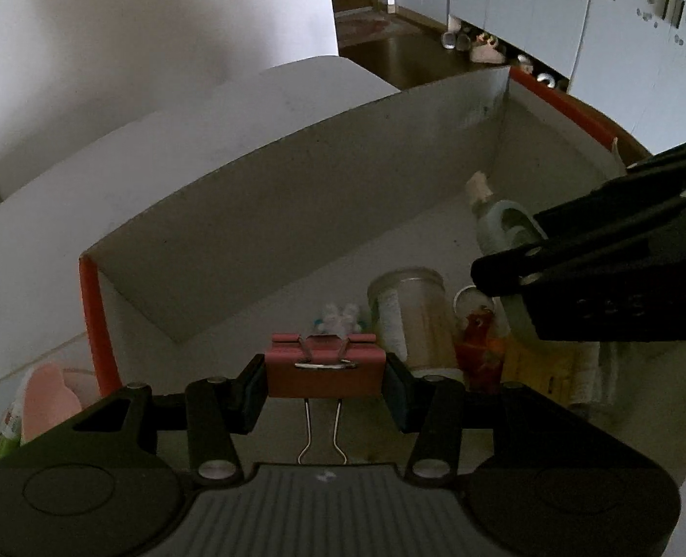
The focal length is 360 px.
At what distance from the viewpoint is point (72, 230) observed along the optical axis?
10.58 inches

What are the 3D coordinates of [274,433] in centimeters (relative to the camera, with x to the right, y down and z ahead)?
(-3.7, 8.5, 18.4)

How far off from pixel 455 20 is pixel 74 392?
2.719m

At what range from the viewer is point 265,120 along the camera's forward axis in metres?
0.339

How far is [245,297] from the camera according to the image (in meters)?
0.220

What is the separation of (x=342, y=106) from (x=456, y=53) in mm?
2202

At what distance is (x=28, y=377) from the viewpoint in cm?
19.3

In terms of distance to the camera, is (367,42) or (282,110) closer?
(282,110)

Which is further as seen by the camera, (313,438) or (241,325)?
(241,325)

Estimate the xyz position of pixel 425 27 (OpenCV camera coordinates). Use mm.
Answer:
(648, -1878, 2184)

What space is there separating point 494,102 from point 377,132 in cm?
9.7

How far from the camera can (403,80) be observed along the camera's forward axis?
1.754 metres

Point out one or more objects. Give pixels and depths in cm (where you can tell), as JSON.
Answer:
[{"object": "open white cardboard box", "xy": [309, 169], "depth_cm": 18.3}, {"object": "clear jar", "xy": [408, 315]}, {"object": "pink binder clip", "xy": [325, 369], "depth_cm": 12.7}, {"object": "dispenser", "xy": [499, 223]}, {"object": "small white-blue toy", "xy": [338, 315]}, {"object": "yellow packet", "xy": [538, 369], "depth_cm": 15.0}]

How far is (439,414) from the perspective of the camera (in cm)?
8.2

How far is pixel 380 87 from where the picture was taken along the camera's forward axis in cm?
37.2

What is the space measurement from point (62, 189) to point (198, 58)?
76.0cm

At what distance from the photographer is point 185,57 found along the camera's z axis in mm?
812

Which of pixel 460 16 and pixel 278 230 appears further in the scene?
pixel 460 16
